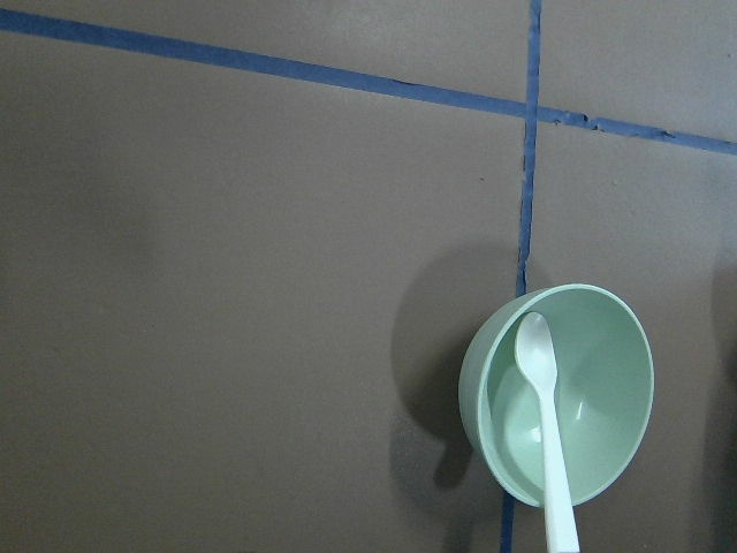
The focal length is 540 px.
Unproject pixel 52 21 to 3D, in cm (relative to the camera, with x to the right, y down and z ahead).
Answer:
(-15.1, -12.3, 25.3)

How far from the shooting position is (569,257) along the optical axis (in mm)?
382

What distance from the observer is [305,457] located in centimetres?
31.3

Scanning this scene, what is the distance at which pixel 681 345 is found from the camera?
1.411 ft

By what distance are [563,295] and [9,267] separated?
302 millimetres

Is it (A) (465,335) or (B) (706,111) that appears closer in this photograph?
(A) (465,335)

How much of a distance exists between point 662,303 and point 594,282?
0.073m

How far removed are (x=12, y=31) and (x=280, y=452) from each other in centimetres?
25.0

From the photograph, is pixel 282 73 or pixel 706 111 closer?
pixel 282 73

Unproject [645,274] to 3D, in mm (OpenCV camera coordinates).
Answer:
(212, -4, 412)

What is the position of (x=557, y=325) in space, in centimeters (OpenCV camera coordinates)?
(12.6, 3.1, 35.8)

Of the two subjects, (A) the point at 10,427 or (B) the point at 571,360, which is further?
(B) the point at 571,360

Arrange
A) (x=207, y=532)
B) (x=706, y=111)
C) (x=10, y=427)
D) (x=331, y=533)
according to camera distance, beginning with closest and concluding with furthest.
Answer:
(x=10, y=427) → (x=207, y=532) → (x=331, y=533) → (x=706, y=111)

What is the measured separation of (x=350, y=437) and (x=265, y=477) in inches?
2.13

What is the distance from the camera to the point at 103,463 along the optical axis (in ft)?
0.890

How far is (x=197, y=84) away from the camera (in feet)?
0.920

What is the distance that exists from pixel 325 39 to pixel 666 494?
0.427m

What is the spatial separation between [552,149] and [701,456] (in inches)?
11.54

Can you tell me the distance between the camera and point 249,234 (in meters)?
0.294

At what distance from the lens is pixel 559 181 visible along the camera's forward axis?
375mm

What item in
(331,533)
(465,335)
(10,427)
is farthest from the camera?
(465,335)

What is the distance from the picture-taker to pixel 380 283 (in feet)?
1.070

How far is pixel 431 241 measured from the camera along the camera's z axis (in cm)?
33.8
